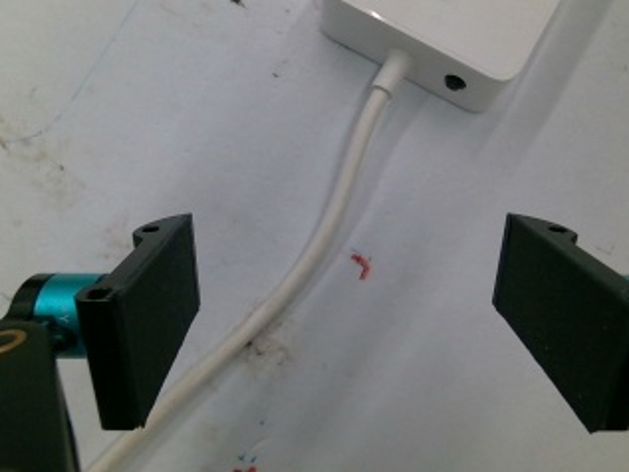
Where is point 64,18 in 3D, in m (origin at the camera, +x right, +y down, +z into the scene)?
(-0.118, -0.103, 0.200)

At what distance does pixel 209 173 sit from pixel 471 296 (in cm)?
12.4

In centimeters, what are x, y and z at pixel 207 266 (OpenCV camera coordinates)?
(-4.6, 1.3, 18.4)

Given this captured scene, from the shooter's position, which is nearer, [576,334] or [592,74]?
[576,334]

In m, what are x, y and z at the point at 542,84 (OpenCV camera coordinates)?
(0.101, -0.067, 0.190)

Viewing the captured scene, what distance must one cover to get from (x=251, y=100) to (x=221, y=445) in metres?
0.148

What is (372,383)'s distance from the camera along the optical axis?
0.579ft

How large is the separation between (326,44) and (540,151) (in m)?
0.106

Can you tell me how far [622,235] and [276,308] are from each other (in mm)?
148

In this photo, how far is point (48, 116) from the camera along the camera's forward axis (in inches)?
7.66

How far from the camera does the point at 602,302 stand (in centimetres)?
7.4

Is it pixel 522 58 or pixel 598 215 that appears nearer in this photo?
pixel 522 58

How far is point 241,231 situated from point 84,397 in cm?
9.6

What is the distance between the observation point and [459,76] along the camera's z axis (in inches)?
6.66

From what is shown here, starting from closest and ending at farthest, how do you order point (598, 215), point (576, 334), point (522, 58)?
point (576, 334), point (522, 58), point (598, 215)

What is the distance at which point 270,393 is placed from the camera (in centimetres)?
17.7

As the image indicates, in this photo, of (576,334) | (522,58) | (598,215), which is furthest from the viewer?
(598,215)

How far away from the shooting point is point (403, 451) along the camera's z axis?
17.3 cm

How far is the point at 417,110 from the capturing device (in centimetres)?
19.0

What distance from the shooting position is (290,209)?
186 mm

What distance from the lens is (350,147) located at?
181mm

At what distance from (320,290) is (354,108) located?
0.082 meters

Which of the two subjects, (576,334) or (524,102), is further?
(524,102)
